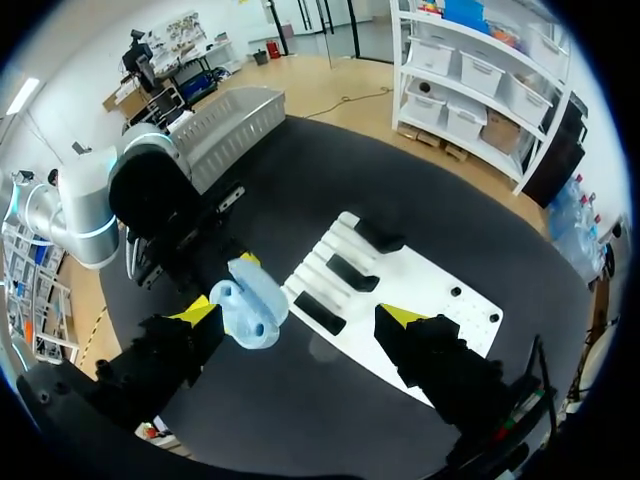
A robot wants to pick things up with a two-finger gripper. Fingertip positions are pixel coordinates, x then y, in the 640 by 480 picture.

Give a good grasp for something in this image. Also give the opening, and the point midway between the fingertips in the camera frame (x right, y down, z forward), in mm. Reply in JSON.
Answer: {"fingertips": [[341, 291], [360, 264]], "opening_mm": 42, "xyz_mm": [54, 54, 252]}

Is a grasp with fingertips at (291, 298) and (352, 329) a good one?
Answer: Yes

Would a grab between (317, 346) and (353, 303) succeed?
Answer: Yes

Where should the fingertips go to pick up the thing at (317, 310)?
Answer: [[309, 328], [331, 300]]

